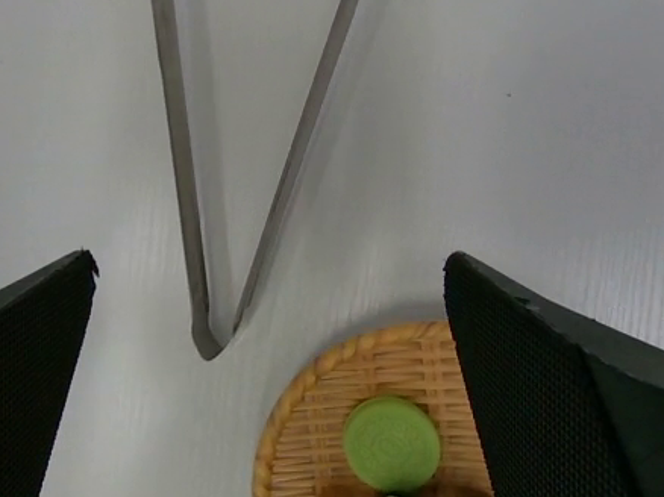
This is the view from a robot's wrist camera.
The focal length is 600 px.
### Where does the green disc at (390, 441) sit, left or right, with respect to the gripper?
Right

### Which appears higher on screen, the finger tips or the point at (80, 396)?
The finger tips

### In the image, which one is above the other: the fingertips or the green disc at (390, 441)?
The fingertips

